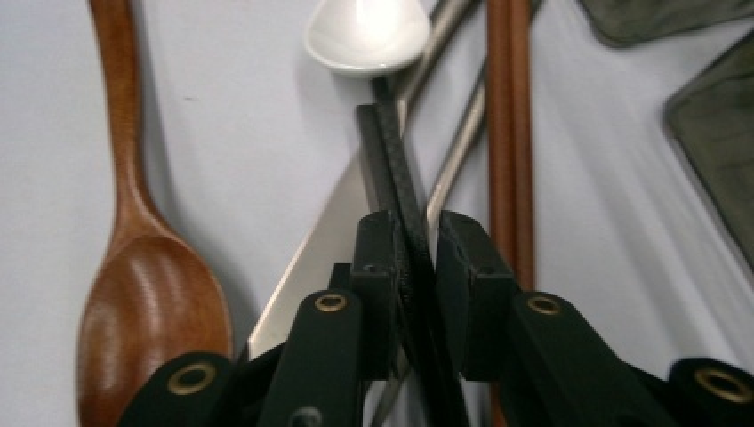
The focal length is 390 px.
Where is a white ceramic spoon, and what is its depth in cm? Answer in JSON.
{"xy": [367, 34], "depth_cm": 13.2}
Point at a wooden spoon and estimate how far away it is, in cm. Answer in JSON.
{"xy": [155, 314], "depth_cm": 10.0}
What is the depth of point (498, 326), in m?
0.069
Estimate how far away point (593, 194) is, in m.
0.123
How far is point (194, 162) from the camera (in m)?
0.130
